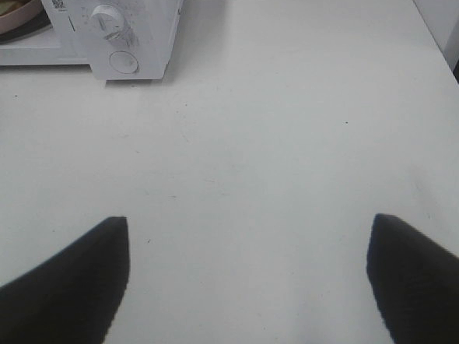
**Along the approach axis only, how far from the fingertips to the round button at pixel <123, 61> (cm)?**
40.8 cm

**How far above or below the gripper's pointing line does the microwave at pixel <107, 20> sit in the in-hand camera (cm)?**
up by 4.3 cm

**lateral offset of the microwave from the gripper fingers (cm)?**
left by 15.1 cm

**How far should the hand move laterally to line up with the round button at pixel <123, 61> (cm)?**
left by 15.4 cm

